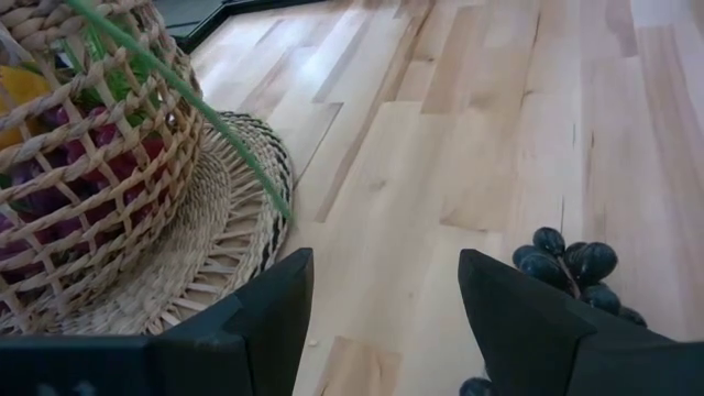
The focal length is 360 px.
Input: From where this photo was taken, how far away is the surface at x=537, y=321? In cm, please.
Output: 6.8
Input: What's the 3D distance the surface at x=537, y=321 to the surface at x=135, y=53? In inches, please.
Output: 10.8
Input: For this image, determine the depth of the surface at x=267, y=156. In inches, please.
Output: 13.8
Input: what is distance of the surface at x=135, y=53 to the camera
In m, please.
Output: 0.234
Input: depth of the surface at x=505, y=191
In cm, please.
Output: 26.3
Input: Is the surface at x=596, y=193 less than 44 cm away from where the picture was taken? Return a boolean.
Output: True
